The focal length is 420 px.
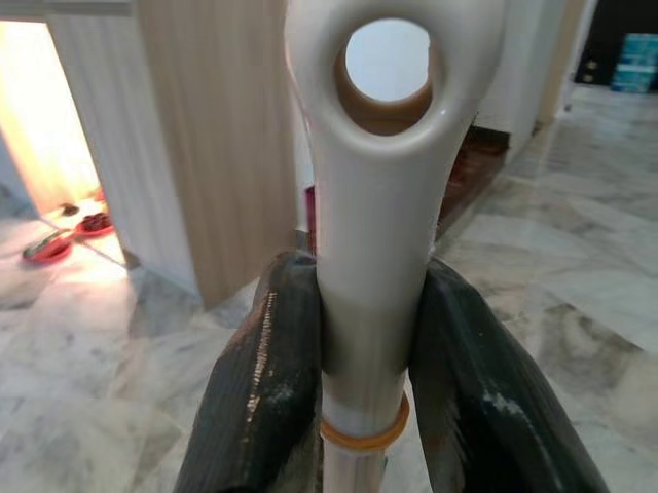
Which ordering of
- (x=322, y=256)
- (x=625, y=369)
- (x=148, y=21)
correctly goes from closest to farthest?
(x=322, y=256)
(x=148, y=21)
(x=625, y=369)

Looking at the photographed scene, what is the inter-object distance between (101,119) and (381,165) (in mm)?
1186

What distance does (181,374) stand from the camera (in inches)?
40.24

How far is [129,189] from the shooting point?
1133mm

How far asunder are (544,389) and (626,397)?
113.9 centimetres

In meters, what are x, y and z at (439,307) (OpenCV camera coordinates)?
(0.018, 0.011, 0.072)

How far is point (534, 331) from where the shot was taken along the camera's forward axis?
1.14 m

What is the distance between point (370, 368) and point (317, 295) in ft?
0.07

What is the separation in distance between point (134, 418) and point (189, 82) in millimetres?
755

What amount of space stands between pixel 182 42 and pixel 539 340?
1.12 metres

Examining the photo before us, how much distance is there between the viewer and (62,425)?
91.2cm

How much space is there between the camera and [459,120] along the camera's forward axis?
0.06m

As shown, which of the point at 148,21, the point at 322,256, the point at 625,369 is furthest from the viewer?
the point at 625,369

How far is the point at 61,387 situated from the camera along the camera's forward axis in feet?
3.26

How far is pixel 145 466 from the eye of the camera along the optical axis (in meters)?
0.84

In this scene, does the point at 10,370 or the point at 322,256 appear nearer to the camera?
the point at 322,256

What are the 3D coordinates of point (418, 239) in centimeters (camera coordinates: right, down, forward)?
(1.5, -0.1, 7.2)

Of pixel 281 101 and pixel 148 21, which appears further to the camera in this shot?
pixel 281 101

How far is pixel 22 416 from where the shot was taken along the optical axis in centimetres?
93.2

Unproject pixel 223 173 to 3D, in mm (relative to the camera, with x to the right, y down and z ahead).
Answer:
(-287, -188, 1093)

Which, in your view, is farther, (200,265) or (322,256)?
(200,265)

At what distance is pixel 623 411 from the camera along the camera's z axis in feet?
3.03

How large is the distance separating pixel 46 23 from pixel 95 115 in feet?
0.72
